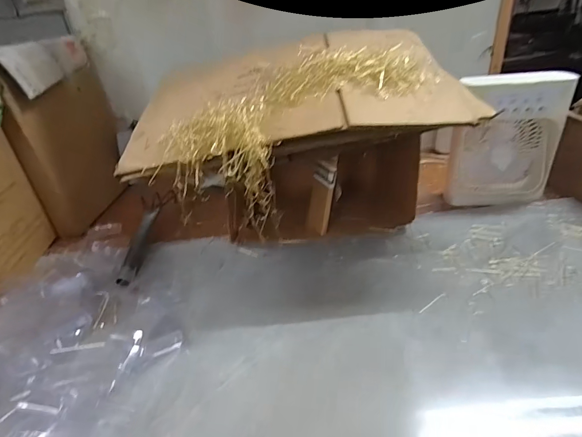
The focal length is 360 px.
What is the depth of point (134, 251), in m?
0.685
